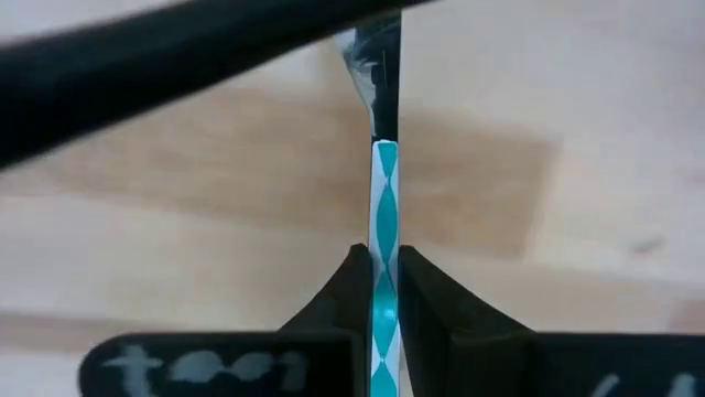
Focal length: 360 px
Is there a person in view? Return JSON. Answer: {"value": false}
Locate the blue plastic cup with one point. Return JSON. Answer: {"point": null}
